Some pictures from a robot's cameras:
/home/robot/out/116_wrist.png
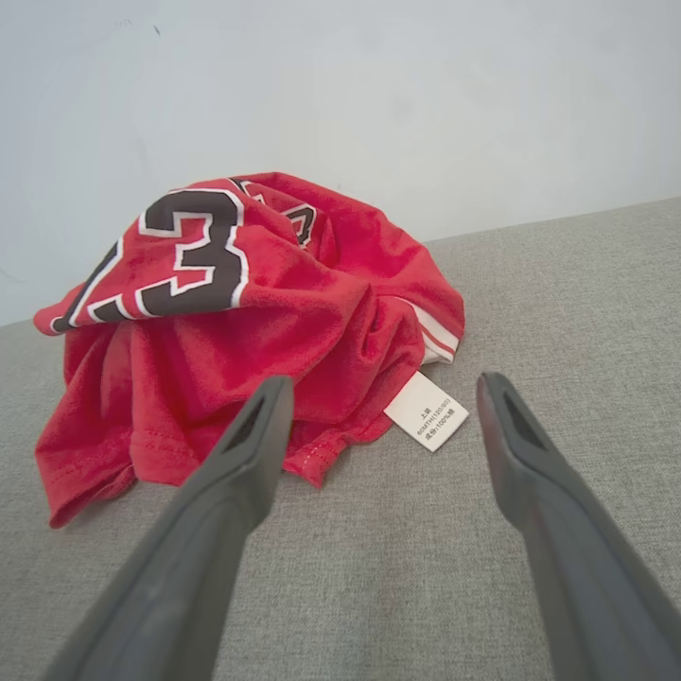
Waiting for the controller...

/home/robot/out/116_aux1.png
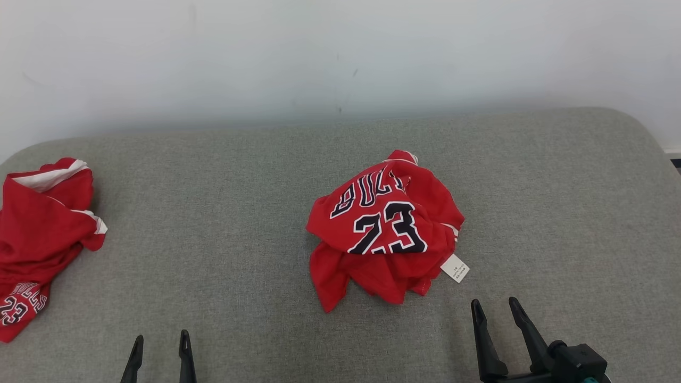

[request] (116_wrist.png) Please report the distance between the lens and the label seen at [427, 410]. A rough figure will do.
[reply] roughly 22 cm
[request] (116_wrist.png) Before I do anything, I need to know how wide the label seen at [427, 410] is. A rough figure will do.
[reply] roughly 3 cm
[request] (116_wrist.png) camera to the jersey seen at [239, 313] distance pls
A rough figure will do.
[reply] roughly 19 cm
